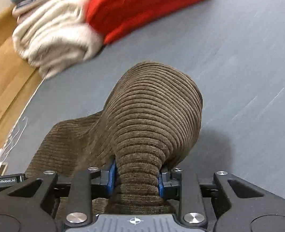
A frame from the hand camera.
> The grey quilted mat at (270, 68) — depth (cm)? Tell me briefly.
33.7cm from the camera.
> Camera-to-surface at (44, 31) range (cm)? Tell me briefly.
Approximately 100.7cm.
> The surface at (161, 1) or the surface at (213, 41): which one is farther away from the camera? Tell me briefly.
The surface at (161, 1) is further.
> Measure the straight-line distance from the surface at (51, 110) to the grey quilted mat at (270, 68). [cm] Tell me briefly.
That's roughly 85.2cm.
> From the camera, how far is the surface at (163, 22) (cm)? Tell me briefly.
Close to 79.5cm.
